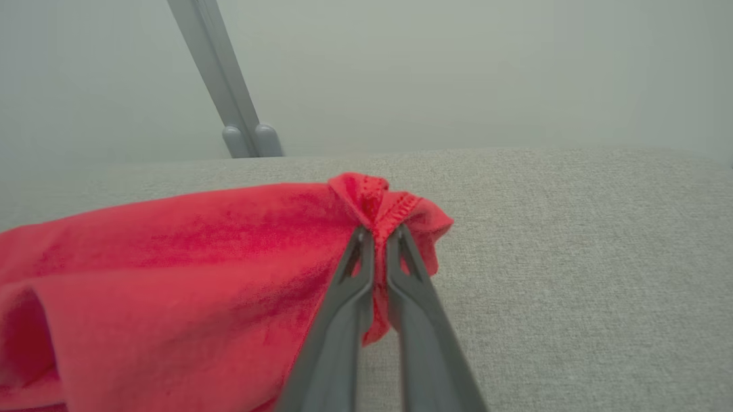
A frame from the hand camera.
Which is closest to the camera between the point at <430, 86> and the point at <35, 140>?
the point at <430, 86>
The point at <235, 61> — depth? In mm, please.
550 mm
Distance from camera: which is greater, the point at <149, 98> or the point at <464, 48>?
the point at <149, 98>
